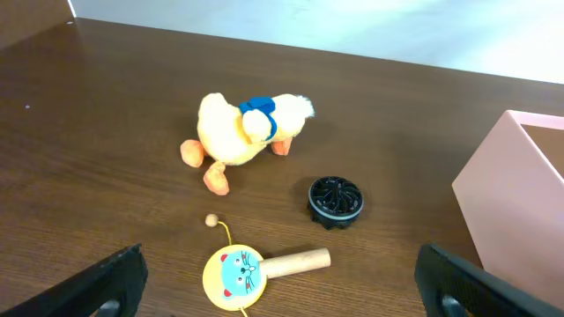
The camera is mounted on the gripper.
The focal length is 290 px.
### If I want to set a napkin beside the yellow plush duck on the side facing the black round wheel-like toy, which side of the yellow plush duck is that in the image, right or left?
right

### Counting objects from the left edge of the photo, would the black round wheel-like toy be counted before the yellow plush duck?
no

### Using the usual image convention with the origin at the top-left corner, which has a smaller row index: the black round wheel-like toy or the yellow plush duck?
the yellow plush duck

